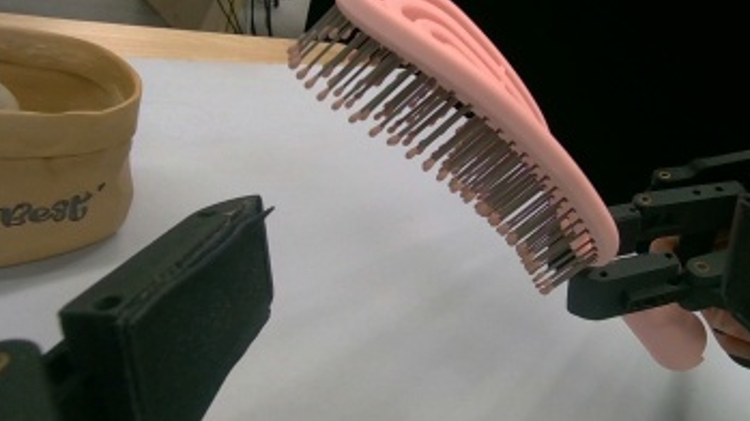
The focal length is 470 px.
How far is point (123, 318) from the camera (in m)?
0.05
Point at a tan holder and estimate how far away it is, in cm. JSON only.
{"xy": [63, 185], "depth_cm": 18.3}
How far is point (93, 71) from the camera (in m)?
0.21
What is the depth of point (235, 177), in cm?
29.9
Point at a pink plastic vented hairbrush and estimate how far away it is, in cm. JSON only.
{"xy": [433, 56], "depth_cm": 10.8}
